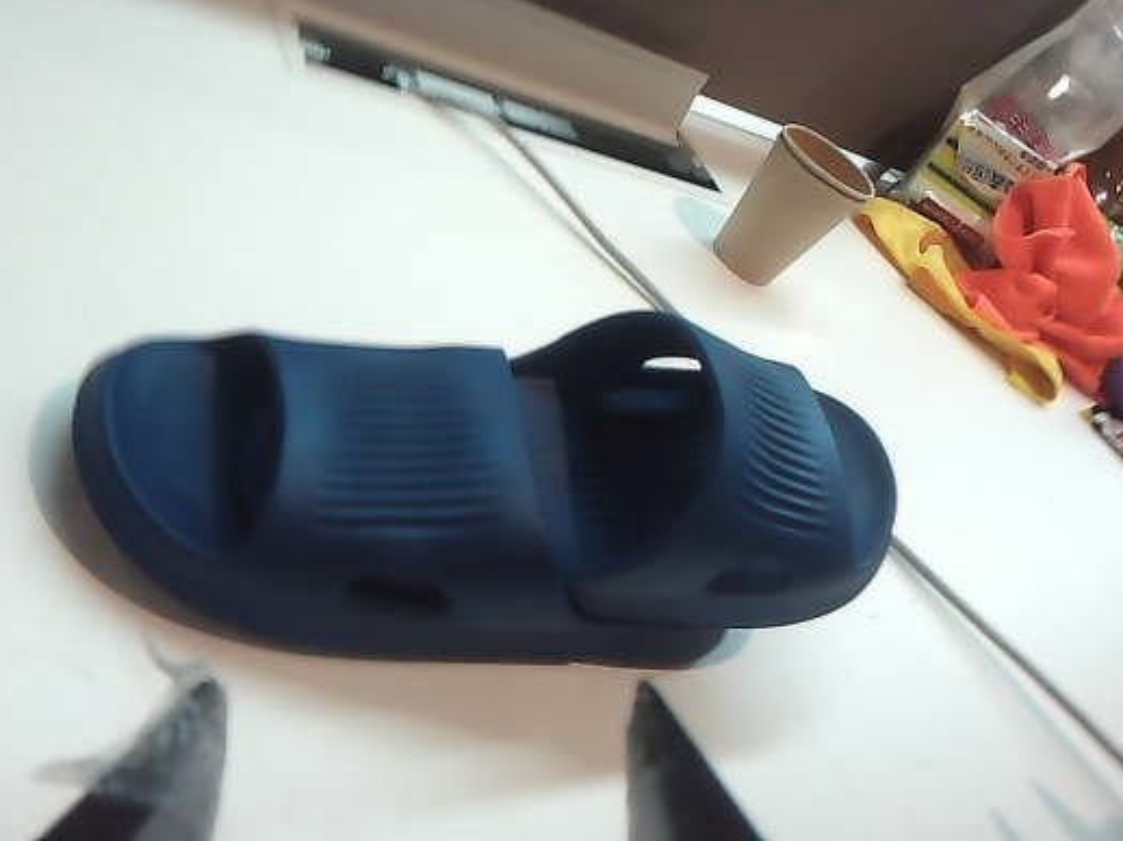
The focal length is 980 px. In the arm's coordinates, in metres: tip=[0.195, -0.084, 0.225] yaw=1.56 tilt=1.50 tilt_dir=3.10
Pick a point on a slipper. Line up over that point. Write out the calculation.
Slipper: at (625, 493)
Spot straight below the gripper: below the image
Error right in the image ≈ 0.132 m
Error up in the image ≈ 0.238 m
Image right, in the arm's axes = (cos(yaw), sin(yaw)) = (cos(1.56), sin(1.56)) = (0.011, 1.000)
Image up, in the arm's axes = (-sin(yaw), cos(yaw)) = (-1.000, 0.011)
Move = error right · image right + error up · image up = 0.132 · (0.011, 1.000) + 0.238 · (-1.000, 0.011) = (-0.237, 0.135) m
Target = tip + move = (0.195, -0.084) + (-0.237, 0.135) = (-0.042, 0.051) m
Length of the move = √((-0.237)² + 0.135²) = 0.273 m
Lined up to begin with (within 0.02 m)? 0.273 ≥ 0.02, so no
